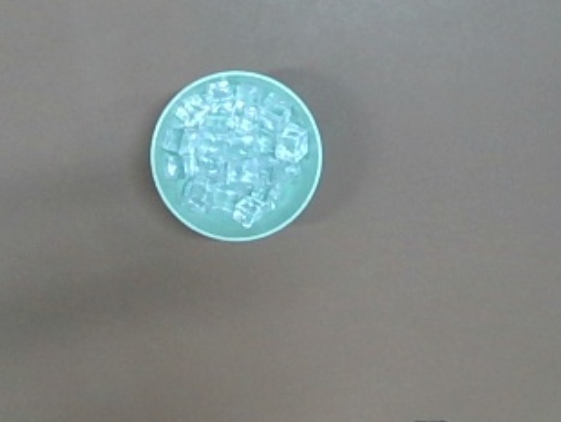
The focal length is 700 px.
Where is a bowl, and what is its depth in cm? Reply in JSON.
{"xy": [158, 160], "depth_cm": 55.4}
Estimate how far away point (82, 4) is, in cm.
57.9
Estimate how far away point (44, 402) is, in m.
0.640
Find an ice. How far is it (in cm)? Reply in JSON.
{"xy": [234, 153], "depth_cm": 57.1}
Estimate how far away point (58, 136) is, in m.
0.598
